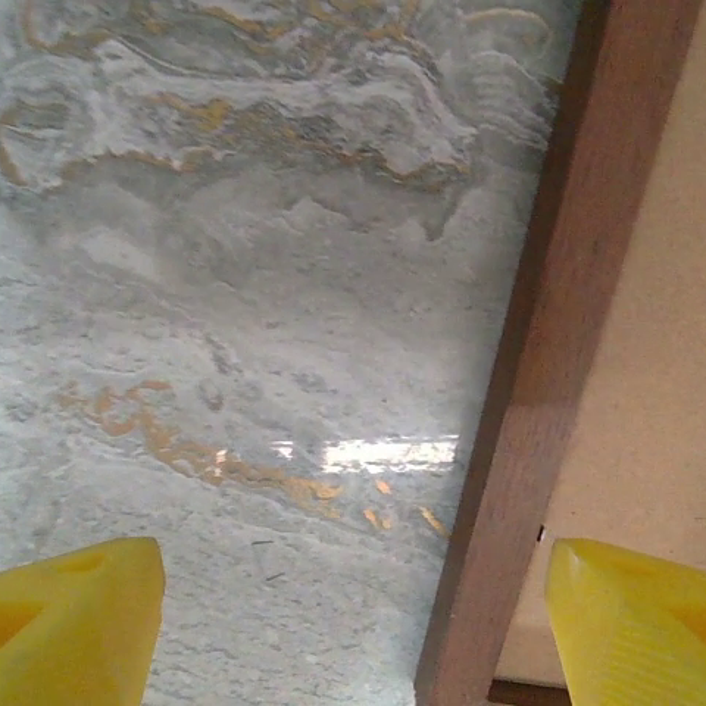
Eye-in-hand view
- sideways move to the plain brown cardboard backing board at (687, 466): right by 8 centimeters
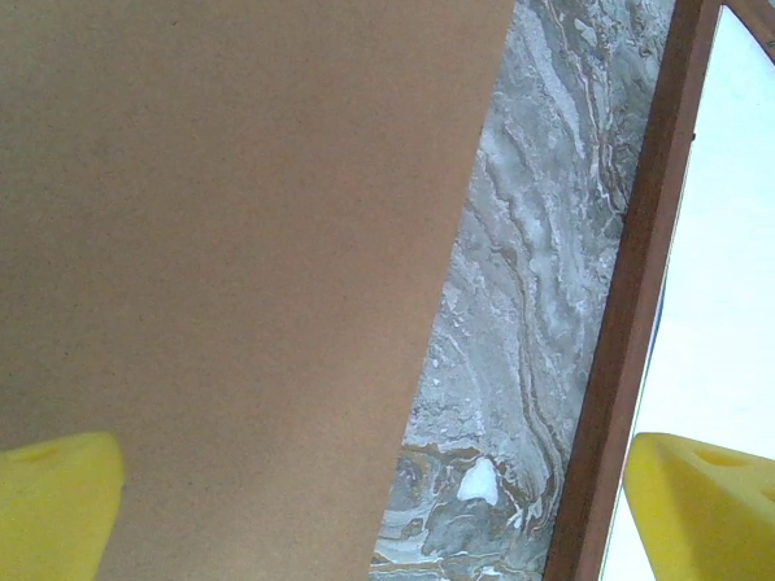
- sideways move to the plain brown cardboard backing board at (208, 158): left by 5 centimeters
